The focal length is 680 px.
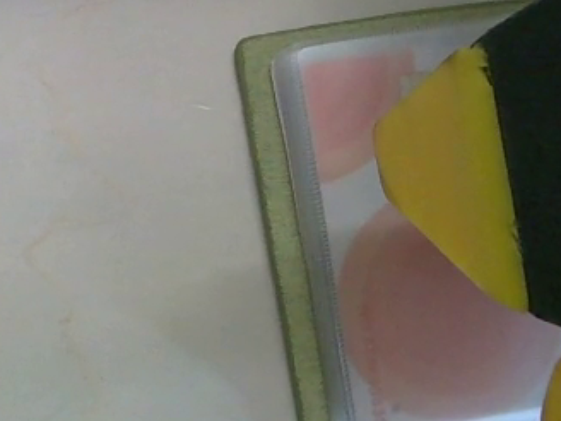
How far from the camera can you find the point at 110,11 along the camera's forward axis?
0.155 meters

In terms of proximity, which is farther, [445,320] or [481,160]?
[445,320]

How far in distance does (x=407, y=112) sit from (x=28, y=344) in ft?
0.333

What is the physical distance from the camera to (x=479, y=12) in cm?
17.3

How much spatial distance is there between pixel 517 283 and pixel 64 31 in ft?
0.374

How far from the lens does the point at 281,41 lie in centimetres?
16.3

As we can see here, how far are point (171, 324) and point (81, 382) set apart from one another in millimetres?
25

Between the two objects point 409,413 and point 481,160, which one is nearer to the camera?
point 481,160

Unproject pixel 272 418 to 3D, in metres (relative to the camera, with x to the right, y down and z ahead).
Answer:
(-0.002, 0.049, 0.165)

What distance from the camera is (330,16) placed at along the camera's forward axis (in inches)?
6.60

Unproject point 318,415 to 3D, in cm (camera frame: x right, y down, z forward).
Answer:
(0.8, 4.7, 16.5)

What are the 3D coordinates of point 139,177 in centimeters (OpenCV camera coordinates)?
(-3.4, -0.8, 15.7)

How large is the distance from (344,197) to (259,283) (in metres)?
0.029

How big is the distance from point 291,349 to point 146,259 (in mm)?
40

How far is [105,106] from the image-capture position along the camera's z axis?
0.155 m

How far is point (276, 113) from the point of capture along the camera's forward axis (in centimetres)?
16.3

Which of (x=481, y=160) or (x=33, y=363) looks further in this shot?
(x=33, y=363)

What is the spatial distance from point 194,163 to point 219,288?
3.0 centimetres

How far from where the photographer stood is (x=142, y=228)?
158 millimetres

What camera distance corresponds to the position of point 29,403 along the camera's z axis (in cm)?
15.2

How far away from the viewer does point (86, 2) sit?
15.4cm
